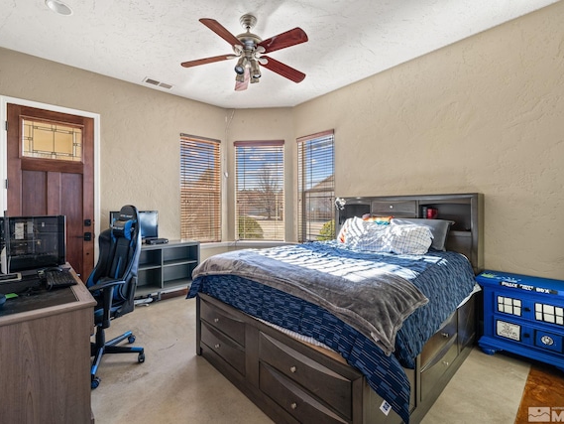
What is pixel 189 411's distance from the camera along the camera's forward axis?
1.89m

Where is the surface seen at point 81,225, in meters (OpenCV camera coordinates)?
(-2.60, 0.18, 3.64)

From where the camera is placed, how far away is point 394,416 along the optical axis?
1.62 meters

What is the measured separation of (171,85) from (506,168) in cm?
426

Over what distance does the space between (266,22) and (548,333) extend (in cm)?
367

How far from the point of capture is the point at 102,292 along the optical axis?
2.22 m

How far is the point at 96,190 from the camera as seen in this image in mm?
3727

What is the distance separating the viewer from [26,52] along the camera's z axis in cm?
321

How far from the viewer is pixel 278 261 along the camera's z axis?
226cm

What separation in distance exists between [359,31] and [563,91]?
1.89 meters

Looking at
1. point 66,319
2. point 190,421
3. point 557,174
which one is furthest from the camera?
point 557,174

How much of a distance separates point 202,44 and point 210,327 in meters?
2.92

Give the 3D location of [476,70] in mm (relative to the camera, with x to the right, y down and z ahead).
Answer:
(2031, -1483, 3086)

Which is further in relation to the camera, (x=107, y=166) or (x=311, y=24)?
(x=107, y=166)

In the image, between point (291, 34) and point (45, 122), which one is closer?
point (291, 34)

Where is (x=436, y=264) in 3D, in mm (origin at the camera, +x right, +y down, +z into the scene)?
(1251, 427, 2376)

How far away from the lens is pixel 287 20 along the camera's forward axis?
9.08 feet

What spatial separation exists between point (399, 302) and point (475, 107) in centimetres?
259

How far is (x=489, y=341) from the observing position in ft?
8.89

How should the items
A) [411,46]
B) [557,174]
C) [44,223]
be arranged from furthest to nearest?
1. [411,46]
2. [557,174]
3. [44,223]

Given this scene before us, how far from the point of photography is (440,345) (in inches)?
82.4

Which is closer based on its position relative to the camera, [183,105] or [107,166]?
[107,166]

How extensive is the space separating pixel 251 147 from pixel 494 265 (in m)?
3.81
